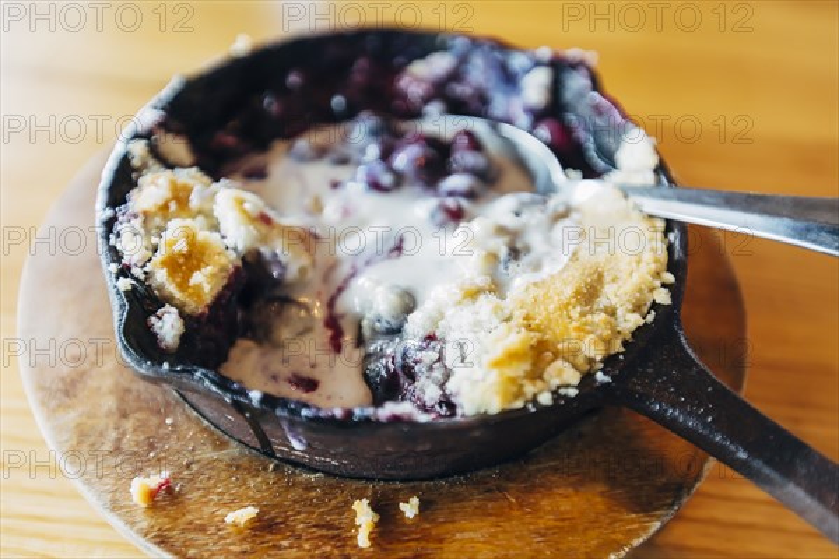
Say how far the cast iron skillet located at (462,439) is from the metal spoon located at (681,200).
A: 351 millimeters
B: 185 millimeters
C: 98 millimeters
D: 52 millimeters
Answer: C
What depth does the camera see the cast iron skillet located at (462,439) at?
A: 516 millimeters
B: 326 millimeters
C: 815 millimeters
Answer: B
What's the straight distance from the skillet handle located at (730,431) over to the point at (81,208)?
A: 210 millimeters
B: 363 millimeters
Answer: A
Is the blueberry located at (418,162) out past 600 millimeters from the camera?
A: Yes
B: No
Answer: B
